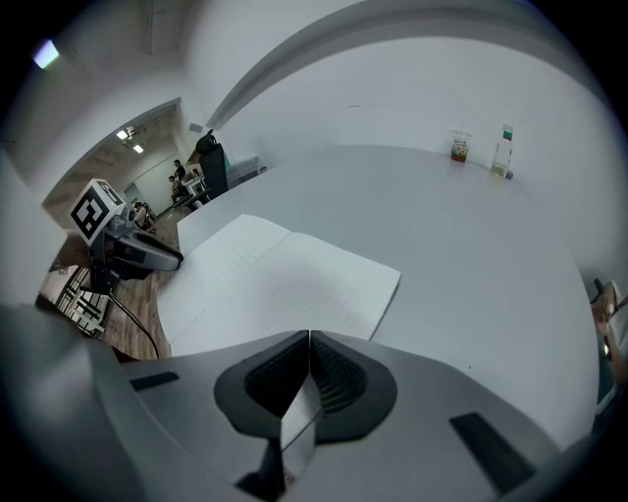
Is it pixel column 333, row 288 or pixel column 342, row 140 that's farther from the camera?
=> Pixel column 342, row 140.
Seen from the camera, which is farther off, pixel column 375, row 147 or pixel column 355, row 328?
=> Pixel column 375, row 147.
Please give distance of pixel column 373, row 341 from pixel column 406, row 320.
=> About 3.3 cm.
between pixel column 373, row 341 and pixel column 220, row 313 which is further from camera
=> Pixel column 220, row 313.
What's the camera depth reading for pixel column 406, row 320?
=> About 10.3 cm.
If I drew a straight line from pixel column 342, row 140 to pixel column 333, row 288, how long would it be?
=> About 103.5 cm.
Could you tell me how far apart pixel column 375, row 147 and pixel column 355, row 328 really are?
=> About 85.0 cm.
